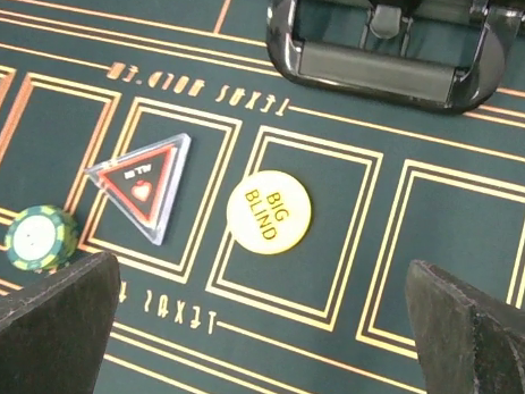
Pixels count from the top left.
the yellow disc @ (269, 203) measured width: 2 inches.
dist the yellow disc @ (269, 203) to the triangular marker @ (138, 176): 3 inches.
